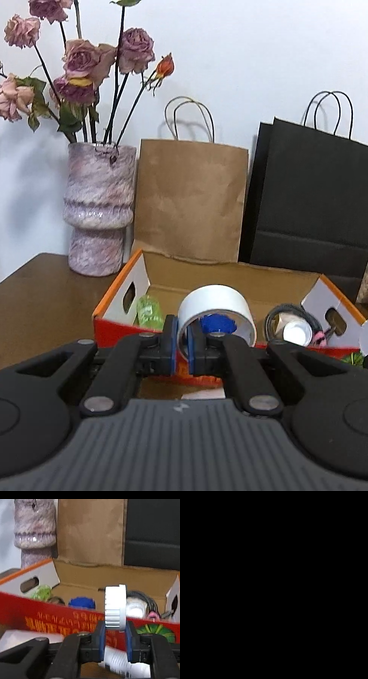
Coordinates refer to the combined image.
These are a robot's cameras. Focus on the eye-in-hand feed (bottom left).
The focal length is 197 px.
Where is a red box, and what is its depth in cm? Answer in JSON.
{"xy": [85, 620], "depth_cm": 25.6}
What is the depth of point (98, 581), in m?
0.492
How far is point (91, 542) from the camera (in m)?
0.525
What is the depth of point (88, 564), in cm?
48.3
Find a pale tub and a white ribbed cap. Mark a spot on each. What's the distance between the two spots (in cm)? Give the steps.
Pale tub: at (14, 640), depth: about 22.0 cm
White ribbed cap: at (116, 608), depth: about 13.2 cm
Gap across the image: about 14.3 cm
Depth gap = 22.0 - 13.2 = 8.8 cm
Distance = sqrt(gap across the image^2 + depth gap^2) = sqrt(14.3^2 + 8.8^2) = 16.8 cm
